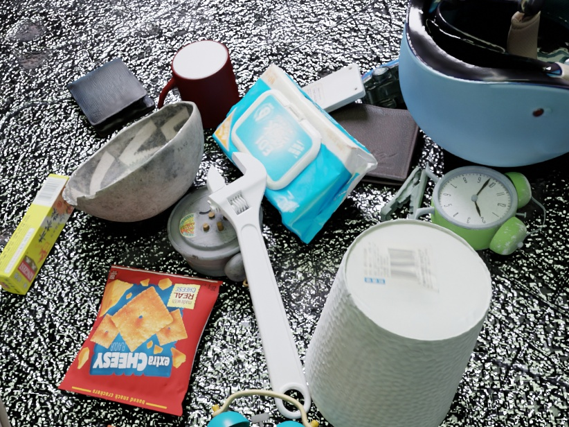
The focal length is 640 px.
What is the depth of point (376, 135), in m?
0.719
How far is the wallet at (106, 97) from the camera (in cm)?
87.5
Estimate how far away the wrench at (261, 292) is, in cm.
62.2
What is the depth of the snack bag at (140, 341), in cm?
64.1
